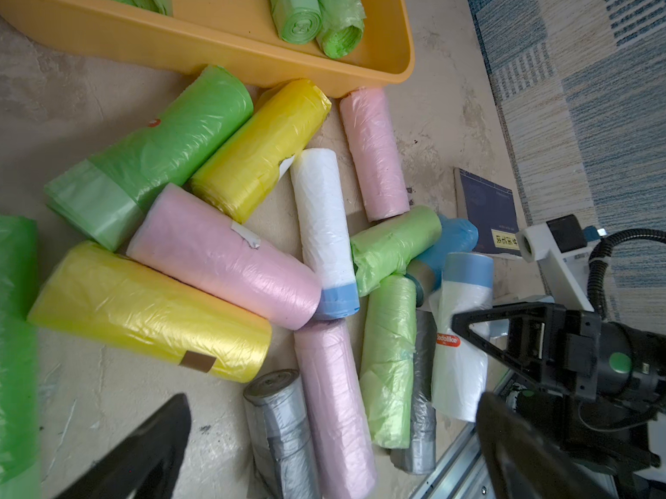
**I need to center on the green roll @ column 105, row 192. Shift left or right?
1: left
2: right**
1

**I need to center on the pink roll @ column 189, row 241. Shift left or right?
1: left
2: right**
1

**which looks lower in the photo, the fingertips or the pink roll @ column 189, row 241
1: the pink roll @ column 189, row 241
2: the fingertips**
2

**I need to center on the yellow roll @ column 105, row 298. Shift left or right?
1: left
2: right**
1

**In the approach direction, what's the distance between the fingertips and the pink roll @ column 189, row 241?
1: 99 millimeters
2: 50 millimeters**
1

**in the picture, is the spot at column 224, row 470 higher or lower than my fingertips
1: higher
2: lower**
2

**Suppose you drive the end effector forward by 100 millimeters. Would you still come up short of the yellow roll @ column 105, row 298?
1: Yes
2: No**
2

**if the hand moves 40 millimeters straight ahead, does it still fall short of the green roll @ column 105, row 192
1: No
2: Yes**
2

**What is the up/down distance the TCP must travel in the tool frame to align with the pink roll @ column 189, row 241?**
up by 6 millimeters

